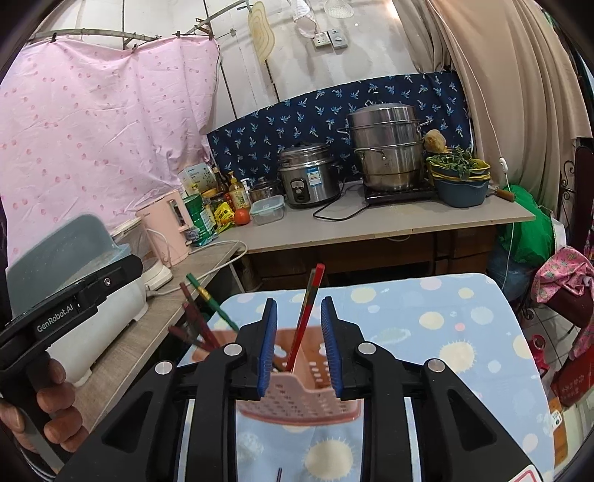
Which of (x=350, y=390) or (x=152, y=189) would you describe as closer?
(x=350, y=390)

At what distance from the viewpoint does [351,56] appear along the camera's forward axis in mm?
886

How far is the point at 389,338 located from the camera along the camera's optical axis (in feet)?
1.148

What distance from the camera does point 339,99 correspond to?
942 mm

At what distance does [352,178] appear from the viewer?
1.183 meters

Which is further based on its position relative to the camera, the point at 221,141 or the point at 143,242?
the point at 221,141

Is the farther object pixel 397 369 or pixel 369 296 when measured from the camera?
pixel 369 296

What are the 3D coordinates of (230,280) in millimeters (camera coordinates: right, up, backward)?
(-250, -117, -818)

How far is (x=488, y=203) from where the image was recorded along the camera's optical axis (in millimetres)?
612

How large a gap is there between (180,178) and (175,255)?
21.71 inches

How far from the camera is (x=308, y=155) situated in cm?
88.8

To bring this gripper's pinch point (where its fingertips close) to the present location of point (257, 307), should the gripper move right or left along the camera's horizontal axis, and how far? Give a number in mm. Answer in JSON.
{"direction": "left", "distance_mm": 101}

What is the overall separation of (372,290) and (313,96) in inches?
38.55

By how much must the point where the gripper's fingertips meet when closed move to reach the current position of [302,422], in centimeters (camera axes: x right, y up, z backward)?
(0.5, -20.4, -12.3)

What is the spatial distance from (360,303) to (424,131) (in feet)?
2.962

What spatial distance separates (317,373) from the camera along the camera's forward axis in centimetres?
28.1

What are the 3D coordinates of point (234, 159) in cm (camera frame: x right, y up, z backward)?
(-37.7, 52.5, -124.9)

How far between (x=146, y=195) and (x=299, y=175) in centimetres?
66.5

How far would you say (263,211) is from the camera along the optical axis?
0.909m

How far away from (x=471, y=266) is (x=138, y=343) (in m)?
1.106

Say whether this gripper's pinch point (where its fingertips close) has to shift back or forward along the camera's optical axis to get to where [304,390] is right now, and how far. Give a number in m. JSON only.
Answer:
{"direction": "forward", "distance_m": 0.075}

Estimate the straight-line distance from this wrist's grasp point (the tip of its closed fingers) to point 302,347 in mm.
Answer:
150

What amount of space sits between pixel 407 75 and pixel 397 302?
1079 mm

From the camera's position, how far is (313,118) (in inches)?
40.25

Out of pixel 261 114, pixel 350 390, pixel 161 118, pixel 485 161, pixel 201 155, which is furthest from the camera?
pixel 201 155

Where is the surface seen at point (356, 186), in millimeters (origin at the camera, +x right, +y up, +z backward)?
(299, 321, -1123)

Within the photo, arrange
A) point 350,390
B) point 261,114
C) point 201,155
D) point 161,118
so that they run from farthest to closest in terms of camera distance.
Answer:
1. point 201,155
2. point 261,114
3. point 161,118
4. point 350,390
